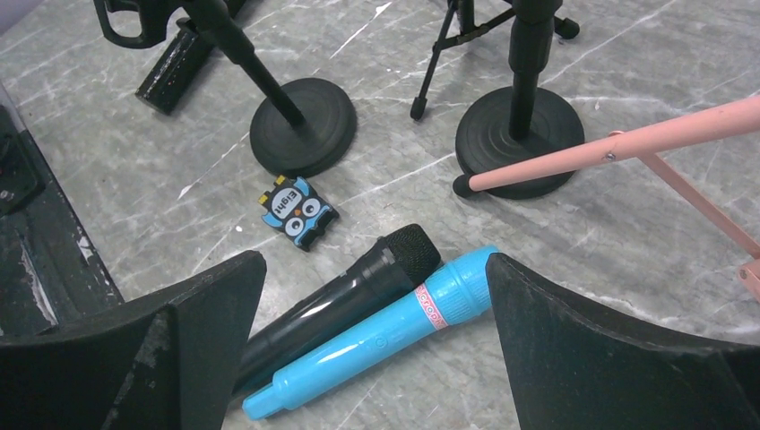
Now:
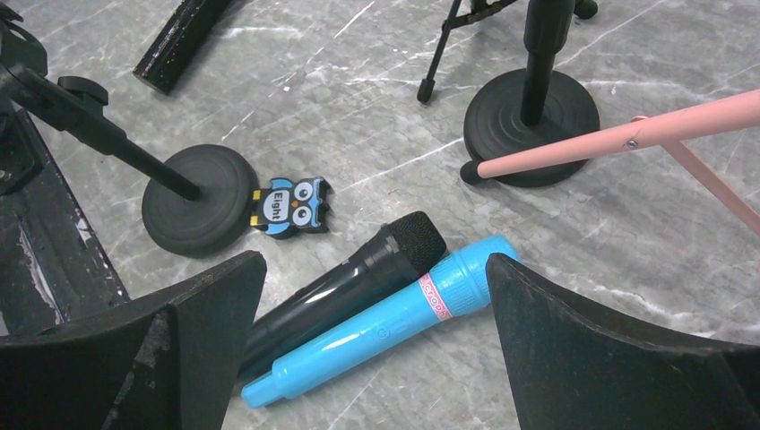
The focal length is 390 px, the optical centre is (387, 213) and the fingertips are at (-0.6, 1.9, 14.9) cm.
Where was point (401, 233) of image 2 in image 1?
[396, 245]
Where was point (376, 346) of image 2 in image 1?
[375, 355]
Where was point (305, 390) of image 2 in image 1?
[305, 400]
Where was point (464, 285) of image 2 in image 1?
[458, 293]
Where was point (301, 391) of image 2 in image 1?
[302, 401]
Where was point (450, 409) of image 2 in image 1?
[447, 417]
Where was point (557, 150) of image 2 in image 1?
[543, 164]
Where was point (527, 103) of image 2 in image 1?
[514, 119]
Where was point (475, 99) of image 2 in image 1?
[466, 116]
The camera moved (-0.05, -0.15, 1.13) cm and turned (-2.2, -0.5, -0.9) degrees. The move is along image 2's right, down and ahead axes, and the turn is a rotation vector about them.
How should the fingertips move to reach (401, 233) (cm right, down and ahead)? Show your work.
Match in image 1: (396, 245)
Lens distortion: small
With the camera's turn undone = (396, 245) rotated by (2.2, 0.5, 0.9) degrees = (399, 230)
Parallax in y = 230 - 233 = -3 px, too small to triangulate
Depth ≈ 28.8 cm
Right of the camera = (x - centre x) * depth / focal length = (401 - 387) * 28.8 / 390 = 1.0 cm
Down from the camera = (y - centre y) * depth / focal length = (233 - 213) * 28.8 / 390 = 1.5 cm
Offset = (right, down, depth) - fingertips = (1.0, 1.5, 28.8) - (-0.6, 1.9, 14.9) = (1.6, -0.4, 13.9) cm
Is that point where the fingertips would close? no
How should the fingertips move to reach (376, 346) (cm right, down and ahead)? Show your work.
Match in image 1: (375, 355)
Lens distortion: small
With the camera's turn undone = (375, 355) rotated by (2.2, 0.5, 0.9) degrees = (376, 338)
Parallax in y = 338 - 346 = -8 px, too small to triangulate
Depth ≈ 28.1 cm
Right of the camera = (x - centre x) * depth / focal length = (376 - 387) * 28.1 / 390 = -0.8 cm
Down from the camera = (y - centre y) * depth / focal length = (346 - 213) * 28.1 / 390 = 9.6 cm
Offset = (right, down, depth) - fingertips = (-0.8, 9.6, 28.1) - (-0.6, 1.9, 14.9) = (-0.2, 7.7, 13.2) cm
Is that point where the fingertips would close? no
